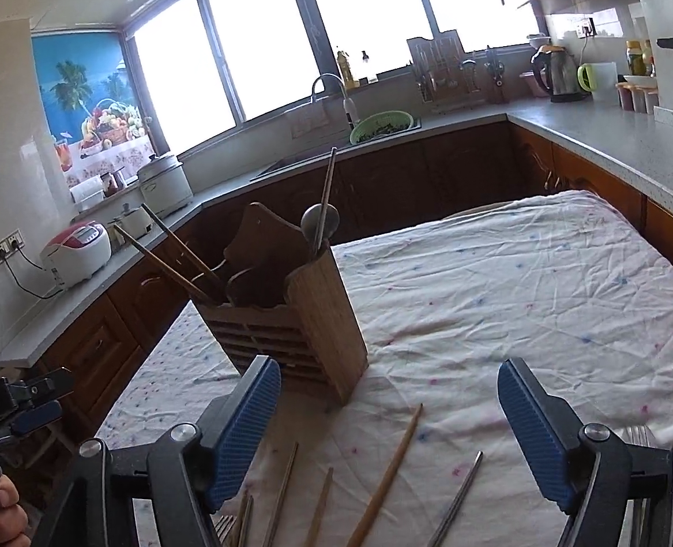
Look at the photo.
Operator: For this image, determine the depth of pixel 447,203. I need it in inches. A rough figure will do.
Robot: Depth: 55 inches.
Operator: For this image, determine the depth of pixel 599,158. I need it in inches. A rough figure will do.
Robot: Depth: 20 inches.
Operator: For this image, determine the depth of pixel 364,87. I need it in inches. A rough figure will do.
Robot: Depth: 67 inches.
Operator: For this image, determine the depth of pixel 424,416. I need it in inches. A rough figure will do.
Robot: Depth: 11 inches.
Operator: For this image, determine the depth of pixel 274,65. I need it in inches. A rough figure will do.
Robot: Depth: 76 inches.
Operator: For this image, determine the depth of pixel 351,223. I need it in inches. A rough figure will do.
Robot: Depth: 60 inches.
